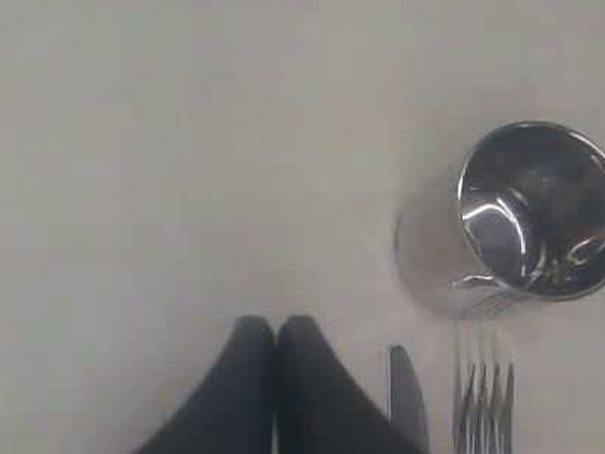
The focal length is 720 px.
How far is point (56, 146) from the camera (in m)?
0.329
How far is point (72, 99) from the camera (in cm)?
33.7
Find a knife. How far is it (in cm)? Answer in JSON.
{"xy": [406, 398], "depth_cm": 31.8}
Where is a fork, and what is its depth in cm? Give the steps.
Position in the image: (483, 406)
Edge pixels: (454, 437), (511, 435)
Size in the image = sqrt((511 - 454)**2 + (437 - 435)**2) = 57 px
Physical size ~ 2.6 cm
Distance from the camera = focal length * physical size / size in the image = 720 * 2.6 / 57 = 32.8 cm
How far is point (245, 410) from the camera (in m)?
0.083
